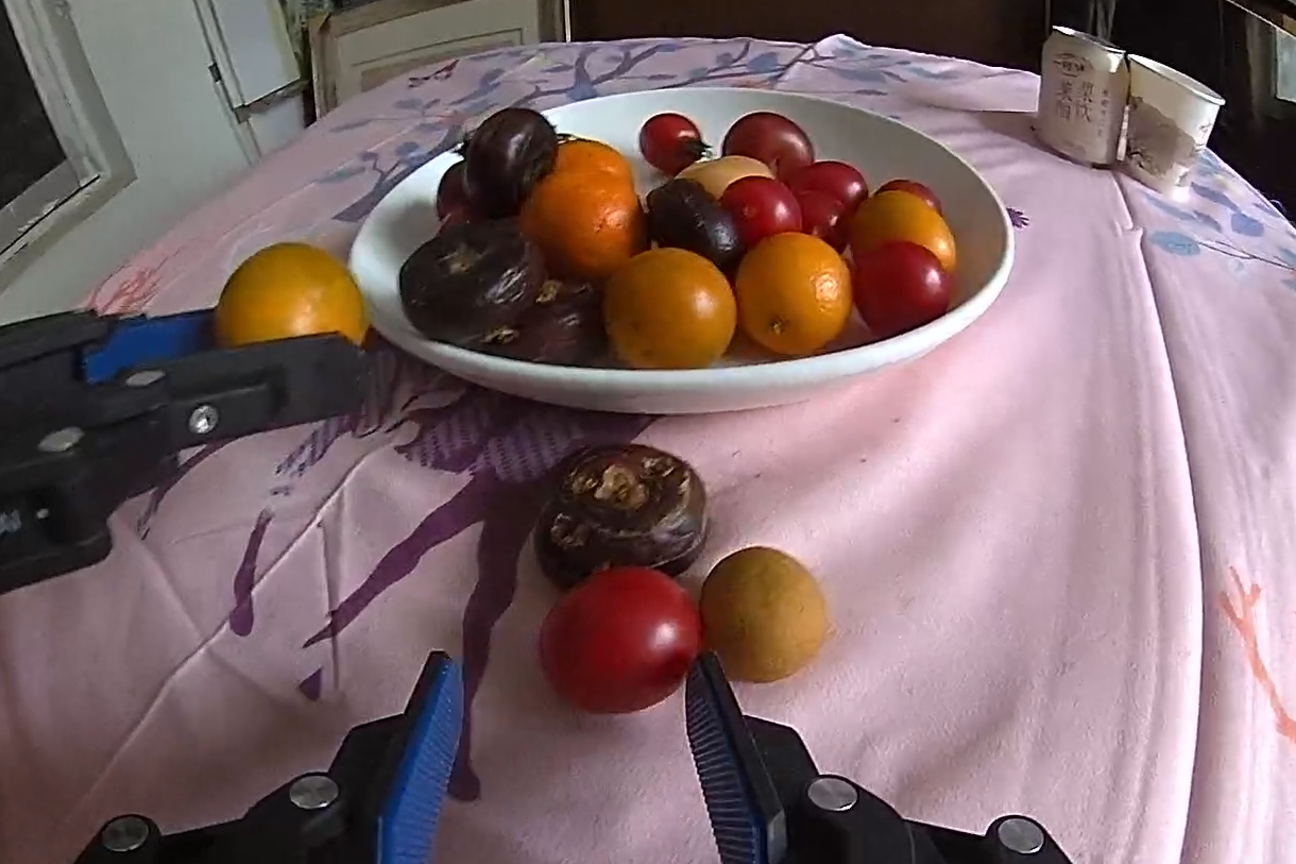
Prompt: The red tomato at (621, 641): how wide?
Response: 3.3 cm.

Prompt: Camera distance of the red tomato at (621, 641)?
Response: 12.2 cm.

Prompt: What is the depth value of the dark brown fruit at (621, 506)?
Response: 15.0 cm.

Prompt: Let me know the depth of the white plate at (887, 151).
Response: 24.7 cm.

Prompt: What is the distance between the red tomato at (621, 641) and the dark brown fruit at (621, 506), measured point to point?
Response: 3.8 cm.

